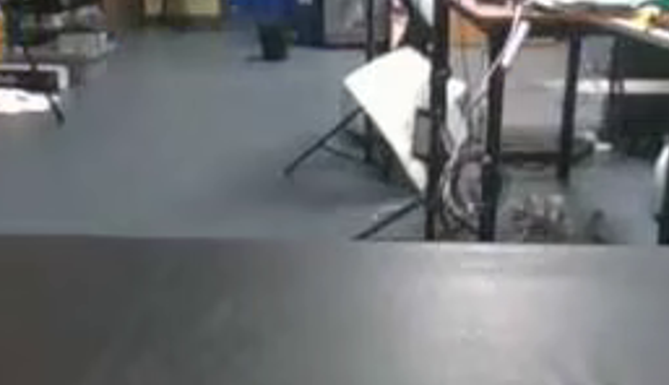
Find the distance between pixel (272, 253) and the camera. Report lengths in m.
0.58 m

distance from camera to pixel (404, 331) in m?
0.47 m

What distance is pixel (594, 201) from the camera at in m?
3.11 m

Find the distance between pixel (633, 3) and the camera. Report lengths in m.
1.72 m

